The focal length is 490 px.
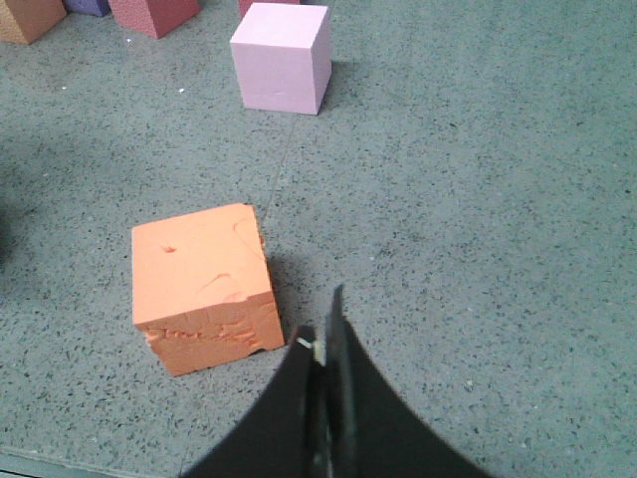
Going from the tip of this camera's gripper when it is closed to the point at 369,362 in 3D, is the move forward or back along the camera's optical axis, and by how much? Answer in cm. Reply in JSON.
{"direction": "back", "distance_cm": 2.3}

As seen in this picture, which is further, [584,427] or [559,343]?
[559,343]

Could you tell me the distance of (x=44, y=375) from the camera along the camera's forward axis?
0.271 m

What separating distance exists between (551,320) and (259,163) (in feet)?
0.725

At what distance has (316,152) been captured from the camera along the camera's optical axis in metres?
0.372

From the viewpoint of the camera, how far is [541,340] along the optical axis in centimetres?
26.7

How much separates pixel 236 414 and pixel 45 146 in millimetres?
276

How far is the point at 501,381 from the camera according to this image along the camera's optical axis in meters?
0.254

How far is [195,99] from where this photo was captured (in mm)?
423

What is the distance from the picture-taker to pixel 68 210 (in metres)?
0.348

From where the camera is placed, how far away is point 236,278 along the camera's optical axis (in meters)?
0.232

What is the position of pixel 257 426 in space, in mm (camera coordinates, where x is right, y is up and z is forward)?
(-9, -30, 73)

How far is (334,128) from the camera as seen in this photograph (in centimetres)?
38.8

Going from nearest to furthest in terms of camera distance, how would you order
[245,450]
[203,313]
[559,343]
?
[245,450] < [203,313] < [559,343]

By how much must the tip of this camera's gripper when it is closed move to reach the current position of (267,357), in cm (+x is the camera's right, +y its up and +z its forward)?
(-2.9, -3.9, 15.3)

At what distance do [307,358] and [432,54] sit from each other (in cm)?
41.1

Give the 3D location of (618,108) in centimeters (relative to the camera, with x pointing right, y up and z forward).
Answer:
(23.6, 9.3, 38.6)

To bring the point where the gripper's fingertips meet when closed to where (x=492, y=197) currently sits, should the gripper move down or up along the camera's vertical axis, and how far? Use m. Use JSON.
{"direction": "up", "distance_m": 0.052}

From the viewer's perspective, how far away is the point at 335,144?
0.377 metres

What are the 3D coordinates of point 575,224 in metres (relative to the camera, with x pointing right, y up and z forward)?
(0.166, 0.002, 0.316)

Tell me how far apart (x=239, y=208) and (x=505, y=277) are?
16.2 cm

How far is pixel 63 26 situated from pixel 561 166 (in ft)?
1.627

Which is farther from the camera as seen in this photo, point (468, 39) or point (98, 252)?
point (468, 39)

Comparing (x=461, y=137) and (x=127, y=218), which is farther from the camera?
(x=461, y=137)

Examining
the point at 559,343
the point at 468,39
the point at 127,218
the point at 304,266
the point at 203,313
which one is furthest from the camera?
the point at 468,39

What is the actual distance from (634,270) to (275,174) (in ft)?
0.778

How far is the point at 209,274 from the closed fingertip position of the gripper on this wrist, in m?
0.130
